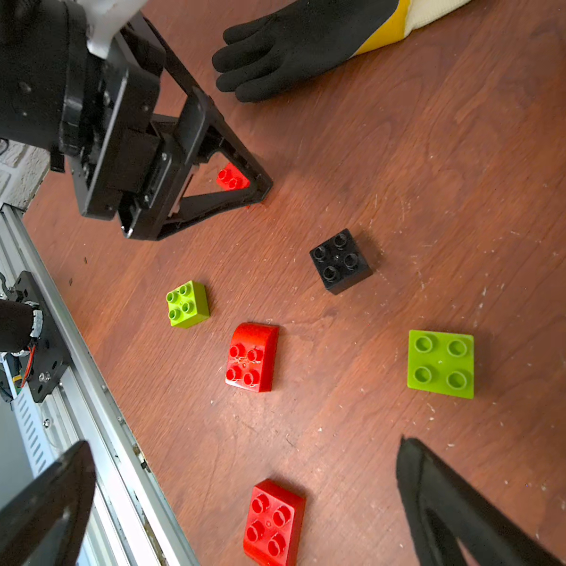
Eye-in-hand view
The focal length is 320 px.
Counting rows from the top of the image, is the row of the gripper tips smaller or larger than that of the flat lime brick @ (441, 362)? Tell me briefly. The row number is larger for the gripper tips.
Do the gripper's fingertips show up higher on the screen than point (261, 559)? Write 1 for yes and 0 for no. 1.
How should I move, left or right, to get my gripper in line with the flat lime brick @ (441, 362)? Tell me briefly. right
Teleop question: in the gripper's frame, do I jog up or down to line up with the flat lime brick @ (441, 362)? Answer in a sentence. Move down.
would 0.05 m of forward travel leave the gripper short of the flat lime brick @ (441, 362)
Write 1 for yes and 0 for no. 1
